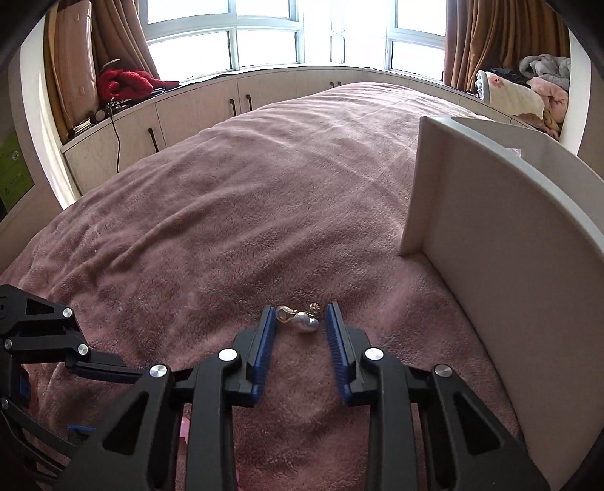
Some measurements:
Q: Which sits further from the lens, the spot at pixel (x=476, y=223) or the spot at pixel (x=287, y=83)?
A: Probably the spot at pixel (x=287, y=83).
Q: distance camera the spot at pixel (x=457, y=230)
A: It's 106 millimeters away.
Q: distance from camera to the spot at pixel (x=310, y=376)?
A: Maybe 100 millimeters.
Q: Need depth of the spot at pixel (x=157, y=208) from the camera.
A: Estimated at 192 millimeters.
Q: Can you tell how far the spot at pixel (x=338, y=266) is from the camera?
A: Maybe 141 millimeters.
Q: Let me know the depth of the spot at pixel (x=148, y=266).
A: Roughly 148 millimeters from the viewpoint.
